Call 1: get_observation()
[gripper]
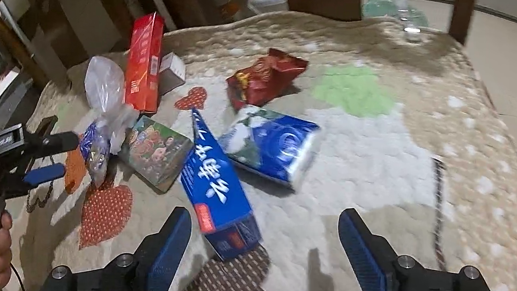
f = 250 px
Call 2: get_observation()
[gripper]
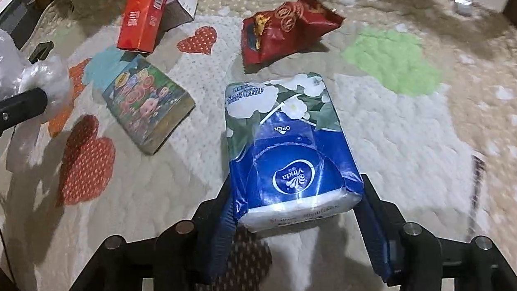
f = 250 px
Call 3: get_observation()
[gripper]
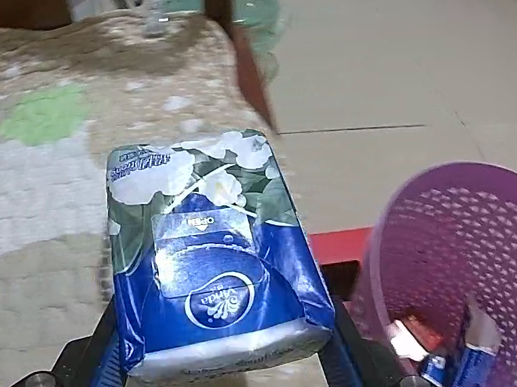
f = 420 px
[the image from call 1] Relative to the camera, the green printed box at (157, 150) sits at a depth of 22.6 cm.
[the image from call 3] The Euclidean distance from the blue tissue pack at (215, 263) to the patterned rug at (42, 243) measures 17.6 cm.
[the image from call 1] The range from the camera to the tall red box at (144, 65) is 26.8 cm.
